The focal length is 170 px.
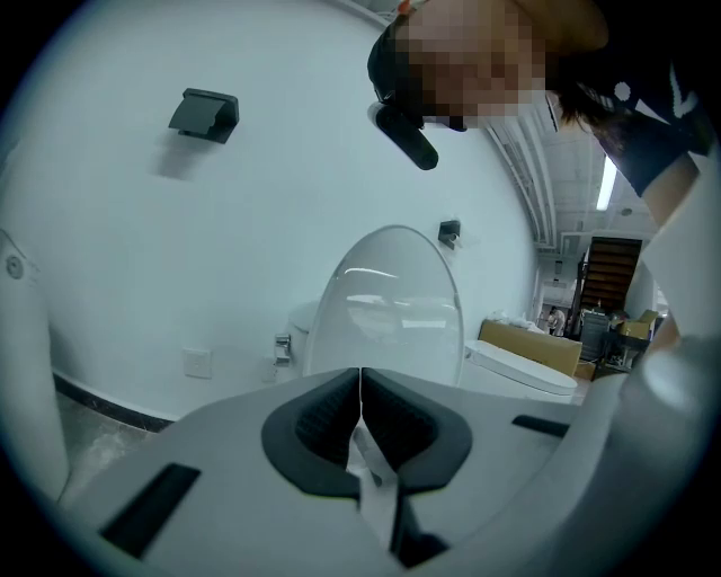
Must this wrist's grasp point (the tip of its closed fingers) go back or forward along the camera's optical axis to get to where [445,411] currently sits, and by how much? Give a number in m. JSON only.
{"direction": "back", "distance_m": 0.053}

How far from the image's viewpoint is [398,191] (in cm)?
67.8

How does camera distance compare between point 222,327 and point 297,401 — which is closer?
point 297,401

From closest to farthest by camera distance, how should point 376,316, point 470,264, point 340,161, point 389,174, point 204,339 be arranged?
point 376,316 → point 204,339 → point 340,161 → point 389,174 → point 470,264

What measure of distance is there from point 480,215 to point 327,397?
57.56 inches

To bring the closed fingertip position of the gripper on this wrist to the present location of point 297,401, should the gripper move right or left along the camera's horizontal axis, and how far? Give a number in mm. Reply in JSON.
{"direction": "left", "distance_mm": 37}

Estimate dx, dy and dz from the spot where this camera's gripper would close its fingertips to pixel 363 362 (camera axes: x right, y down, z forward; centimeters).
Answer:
(-0.4, 7.0, 15.6)

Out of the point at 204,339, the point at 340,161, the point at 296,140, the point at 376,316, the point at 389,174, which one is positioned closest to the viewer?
the point at 376,316

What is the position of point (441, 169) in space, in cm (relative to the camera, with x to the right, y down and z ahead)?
(46.0, -67.7, 81.1)

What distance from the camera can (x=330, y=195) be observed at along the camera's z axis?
1.769 feet

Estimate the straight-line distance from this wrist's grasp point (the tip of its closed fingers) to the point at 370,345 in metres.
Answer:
0.171

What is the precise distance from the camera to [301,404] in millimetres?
65

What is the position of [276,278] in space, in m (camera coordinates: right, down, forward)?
(-0.254, -0.026, 0.484)

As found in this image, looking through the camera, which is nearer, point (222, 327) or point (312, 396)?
point (312, 396)

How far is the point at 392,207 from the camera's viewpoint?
67.2 centimetres

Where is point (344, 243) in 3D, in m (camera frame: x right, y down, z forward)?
(-0.058, -0.151, 0.580)

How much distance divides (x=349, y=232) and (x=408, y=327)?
404 millimetres

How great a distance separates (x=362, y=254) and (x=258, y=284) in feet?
1.175

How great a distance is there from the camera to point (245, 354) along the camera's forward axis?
44.8 cm

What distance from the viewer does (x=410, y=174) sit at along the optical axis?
2.312 ft

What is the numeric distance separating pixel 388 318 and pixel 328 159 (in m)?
0.578

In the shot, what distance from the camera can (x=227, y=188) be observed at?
38.1 cm

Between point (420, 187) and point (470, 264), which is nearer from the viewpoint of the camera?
point (420, 187)

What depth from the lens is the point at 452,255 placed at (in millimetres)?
925

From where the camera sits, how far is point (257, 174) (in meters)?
0.417

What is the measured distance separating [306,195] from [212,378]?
658mm

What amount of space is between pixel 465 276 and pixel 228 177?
4.250 ft
